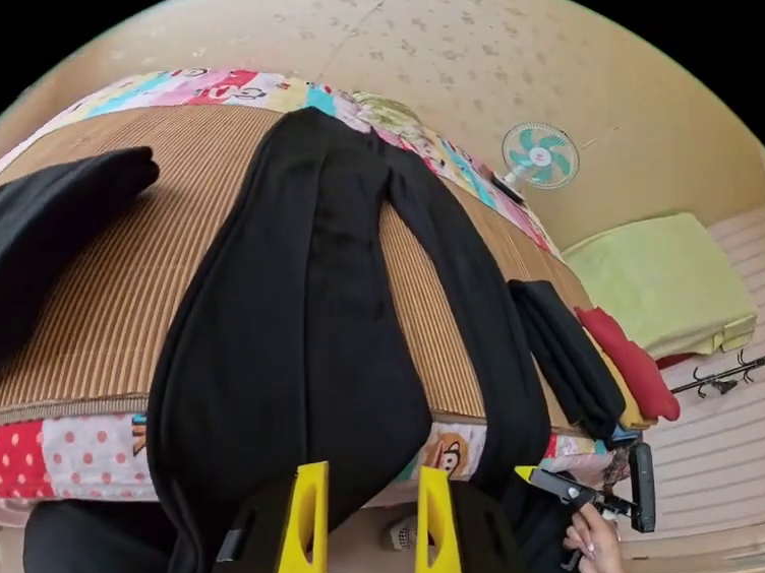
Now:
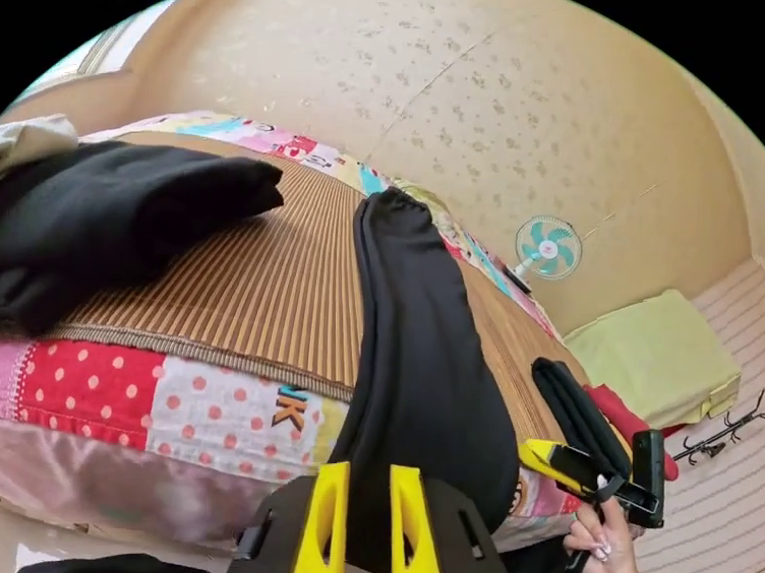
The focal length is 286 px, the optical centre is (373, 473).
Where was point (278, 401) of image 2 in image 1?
[133, 432]
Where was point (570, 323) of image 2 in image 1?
[570, 236]
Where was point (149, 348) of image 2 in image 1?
[29, 419]
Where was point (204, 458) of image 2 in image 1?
[95, 494]
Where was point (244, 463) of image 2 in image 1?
[124, 491]
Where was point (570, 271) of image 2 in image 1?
[567, 180]
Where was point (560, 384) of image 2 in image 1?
[536, 313]
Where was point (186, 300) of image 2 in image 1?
[51, 351]
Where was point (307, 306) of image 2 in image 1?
[167, 302]
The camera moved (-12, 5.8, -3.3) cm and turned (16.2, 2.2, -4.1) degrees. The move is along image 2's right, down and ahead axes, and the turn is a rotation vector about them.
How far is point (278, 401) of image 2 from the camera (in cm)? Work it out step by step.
In image 1: (133, 432)
Lens distortion: too large to triangulate
Depth by eye ≈ 20.3 cm
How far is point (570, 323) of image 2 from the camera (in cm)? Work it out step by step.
In image 1: (570, 236)
Lens distortion: too large to triangulate
Depth by eye ≈ 170.0 cm
